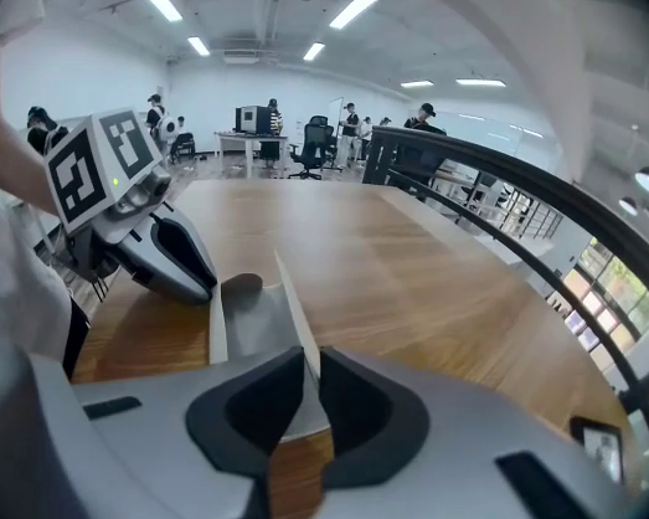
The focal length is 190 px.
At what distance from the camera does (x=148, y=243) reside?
0.124 metres

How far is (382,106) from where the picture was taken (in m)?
4.745

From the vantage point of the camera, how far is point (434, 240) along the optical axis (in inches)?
16.19

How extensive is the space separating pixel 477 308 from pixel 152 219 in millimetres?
439

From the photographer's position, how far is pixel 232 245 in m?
0.280

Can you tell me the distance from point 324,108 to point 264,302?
6.121m

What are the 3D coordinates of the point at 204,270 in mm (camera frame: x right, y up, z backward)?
(-134, -12, -184)

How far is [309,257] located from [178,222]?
18.4 cm

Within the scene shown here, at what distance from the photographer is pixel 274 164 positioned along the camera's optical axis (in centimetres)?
379.3

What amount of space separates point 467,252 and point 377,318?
34.3 centimetres

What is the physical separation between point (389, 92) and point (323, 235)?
698.9cm

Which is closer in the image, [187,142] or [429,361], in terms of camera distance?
[429,361]

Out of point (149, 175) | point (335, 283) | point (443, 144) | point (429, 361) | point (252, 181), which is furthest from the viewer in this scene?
point (443, 144)

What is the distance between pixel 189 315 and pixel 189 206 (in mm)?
322

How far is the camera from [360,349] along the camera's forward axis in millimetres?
179

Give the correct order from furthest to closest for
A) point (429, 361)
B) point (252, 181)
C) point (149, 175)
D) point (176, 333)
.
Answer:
1. point (252, 181)
2. point (429, 361)
3. point (176, 333)
4. point (149, 175)

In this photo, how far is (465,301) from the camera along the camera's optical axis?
26.0cm

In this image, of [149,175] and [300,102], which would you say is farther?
[300,102]

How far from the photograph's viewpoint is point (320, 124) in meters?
2.494

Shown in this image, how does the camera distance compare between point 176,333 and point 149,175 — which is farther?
point 176,333

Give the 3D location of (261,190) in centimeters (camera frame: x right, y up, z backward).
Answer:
(-17.9, 19.7, -49.3)

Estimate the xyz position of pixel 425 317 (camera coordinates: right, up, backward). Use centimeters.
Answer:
(13.1, -7.5, -22.4)

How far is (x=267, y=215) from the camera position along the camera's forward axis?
0.378m
